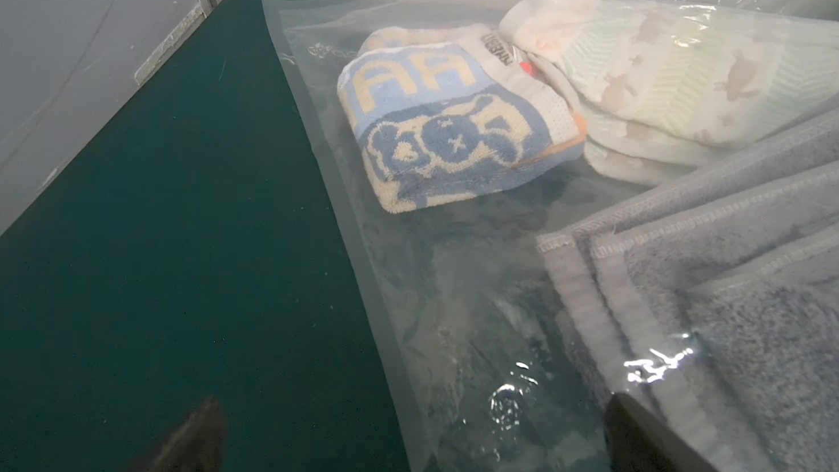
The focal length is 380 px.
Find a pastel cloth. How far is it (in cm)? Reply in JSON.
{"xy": [460, 126], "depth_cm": 21.8}
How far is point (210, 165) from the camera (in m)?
0.247
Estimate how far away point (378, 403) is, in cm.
15.8
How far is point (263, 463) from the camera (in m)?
0.146
